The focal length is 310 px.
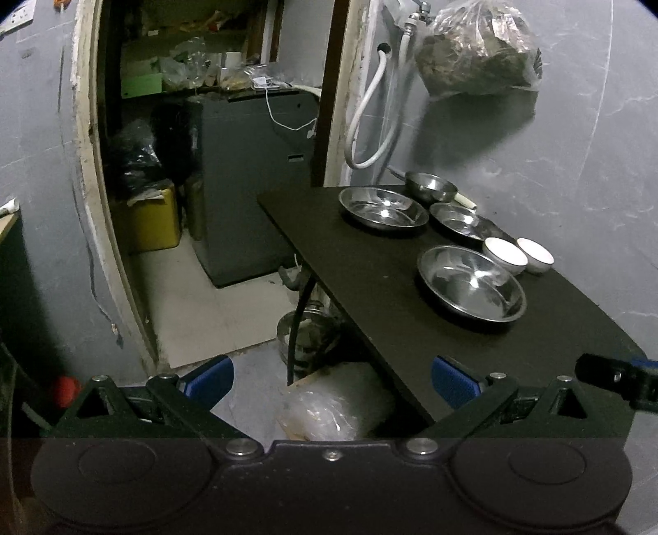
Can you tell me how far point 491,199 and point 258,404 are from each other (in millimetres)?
977

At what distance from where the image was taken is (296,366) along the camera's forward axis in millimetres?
966

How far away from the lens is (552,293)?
1.507 ft

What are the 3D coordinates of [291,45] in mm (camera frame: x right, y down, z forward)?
(-222, -1281, 1264)

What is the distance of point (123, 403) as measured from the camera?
0.068 meters

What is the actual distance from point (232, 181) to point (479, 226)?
0.949 meters

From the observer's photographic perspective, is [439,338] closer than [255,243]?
Yes

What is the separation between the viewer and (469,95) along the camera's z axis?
1.991ft

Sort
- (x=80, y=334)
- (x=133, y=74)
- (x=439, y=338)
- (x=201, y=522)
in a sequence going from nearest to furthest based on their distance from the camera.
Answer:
1. (x=201, y=522)
2. (x=439, y=338)
3. (x=80, y=334)
4. (x=133, y=74)

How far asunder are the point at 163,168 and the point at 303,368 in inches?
50.30

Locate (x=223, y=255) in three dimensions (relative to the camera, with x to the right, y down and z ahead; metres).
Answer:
(-0.495, -0.137, 1.327)

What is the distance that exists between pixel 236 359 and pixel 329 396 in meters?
0.591

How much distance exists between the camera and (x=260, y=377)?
1.111m

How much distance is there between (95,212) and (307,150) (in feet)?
2.921

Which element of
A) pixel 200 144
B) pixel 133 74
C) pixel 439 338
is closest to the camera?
pixel 439 338

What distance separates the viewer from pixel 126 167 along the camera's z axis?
1.227 meters

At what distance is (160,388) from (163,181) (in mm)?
1675

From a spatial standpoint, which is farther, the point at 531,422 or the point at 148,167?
the point at 148,167

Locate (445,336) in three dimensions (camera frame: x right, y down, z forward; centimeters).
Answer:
(13.1, 5.9, 34.0)

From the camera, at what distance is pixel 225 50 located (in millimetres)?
1416

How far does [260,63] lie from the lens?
1504 mm

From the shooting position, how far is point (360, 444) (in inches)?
2.37

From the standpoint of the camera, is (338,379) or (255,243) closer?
(338,379)
